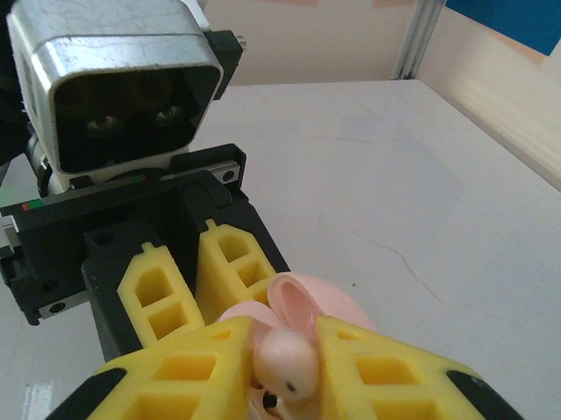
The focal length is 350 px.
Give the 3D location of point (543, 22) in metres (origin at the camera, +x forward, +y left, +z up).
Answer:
(0.502, -0.387, 0.276)

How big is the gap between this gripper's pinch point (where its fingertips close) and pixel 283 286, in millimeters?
14

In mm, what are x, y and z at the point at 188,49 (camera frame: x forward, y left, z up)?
(81, 22, 38)

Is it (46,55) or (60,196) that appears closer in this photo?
(46,55)

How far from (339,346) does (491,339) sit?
0.305m

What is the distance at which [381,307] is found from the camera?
0.318m

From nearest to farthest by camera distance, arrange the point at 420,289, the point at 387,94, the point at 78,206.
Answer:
the point at 78,206
the point at 420,289
the point at 387,94

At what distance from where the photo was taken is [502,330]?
313mm

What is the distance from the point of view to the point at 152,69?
2.95 inches

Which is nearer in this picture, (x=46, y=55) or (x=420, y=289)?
(x=46, y=55)

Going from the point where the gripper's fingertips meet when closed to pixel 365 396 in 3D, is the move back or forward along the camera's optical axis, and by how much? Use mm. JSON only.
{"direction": "back", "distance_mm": 38}

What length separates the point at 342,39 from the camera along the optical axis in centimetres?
68.9

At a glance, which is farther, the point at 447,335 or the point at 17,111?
the point at 447,335

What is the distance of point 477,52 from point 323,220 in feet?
1.556

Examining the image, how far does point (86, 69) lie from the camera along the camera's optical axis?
0.219ft

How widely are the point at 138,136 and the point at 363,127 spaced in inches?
19.68

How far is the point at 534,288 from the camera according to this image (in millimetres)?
351

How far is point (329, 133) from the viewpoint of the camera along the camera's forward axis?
0.527 m

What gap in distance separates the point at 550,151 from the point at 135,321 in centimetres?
62.0

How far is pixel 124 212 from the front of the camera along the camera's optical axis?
0.120 meters

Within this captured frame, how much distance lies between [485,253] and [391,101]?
13.89 inches

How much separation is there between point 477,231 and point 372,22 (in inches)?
19.25

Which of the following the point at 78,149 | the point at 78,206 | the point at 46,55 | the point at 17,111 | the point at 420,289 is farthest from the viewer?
the point at 420,289

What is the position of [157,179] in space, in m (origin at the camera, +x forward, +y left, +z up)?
(0.130, 0.046, 0.011)

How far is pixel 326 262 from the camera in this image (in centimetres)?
35.0

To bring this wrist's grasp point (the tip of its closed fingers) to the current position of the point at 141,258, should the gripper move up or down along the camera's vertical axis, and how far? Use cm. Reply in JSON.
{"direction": "up", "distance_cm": 1.8}

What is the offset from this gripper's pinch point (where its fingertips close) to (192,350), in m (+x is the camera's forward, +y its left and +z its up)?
(-0.023, 0.019, 0.004)
